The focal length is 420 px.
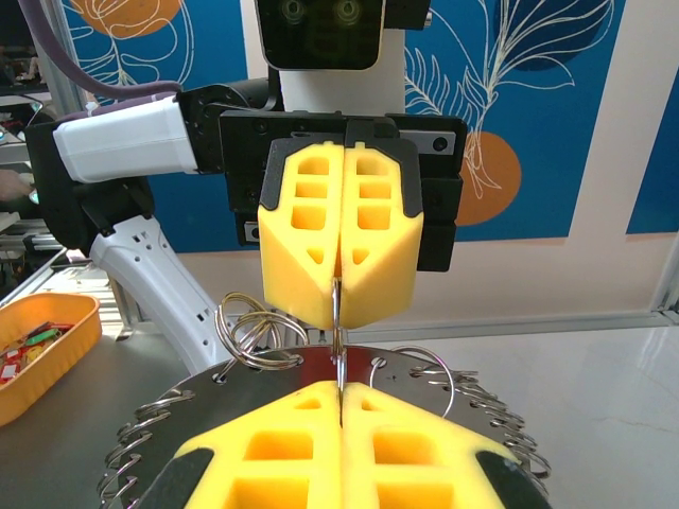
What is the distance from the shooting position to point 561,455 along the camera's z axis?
498mm

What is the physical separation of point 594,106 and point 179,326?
26.42 inches

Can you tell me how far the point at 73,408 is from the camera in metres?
0.570

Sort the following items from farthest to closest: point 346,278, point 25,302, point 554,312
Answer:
point 554,312 → point 25,302 → point 346,278

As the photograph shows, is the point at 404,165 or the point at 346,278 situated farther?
the point at 404,165

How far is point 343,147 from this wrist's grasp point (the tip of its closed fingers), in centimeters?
8.6

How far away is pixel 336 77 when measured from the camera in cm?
16.5

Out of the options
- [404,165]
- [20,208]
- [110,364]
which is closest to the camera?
[404,165]

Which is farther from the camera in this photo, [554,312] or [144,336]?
[554,312]

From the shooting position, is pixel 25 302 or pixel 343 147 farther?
pixel 25 302

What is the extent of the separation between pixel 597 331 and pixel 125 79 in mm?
848

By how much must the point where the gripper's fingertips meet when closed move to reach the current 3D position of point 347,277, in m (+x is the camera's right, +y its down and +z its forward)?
(0.001, -0.028, 0.015)

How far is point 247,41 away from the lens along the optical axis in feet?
1.899

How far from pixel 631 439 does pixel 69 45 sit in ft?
2.959

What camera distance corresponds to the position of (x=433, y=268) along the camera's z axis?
7.48 inches

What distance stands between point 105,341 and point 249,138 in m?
0.667

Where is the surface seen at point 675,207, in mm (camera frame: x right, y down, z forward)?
(599, -84, 731)

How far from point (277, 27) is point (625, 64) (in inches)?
27.05

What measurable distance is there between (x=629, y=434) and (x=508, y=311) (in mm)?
317

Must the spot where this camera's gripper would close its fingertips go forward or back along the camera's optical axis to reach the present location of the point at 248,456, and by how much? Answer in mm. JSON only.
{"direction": "back", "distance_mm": 28}

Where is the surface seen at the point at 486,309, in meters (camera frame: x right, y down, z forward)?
(0.290, 0.106, 0.810)

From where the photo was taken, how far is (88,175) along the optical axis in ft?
1.229

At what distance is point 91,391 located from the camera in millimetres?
597

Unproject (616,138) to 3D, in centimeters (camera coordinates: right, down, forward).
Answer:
(45.0, -18.7, 66.5)

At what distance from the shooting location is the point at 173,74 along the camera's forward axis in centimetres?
59.2

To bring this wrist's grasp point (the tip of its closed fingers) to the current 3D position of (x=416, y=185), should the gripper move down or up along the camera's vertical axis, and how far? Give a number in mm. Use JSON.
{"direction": "up", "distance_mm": 56}

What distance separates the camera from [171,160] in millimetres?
320
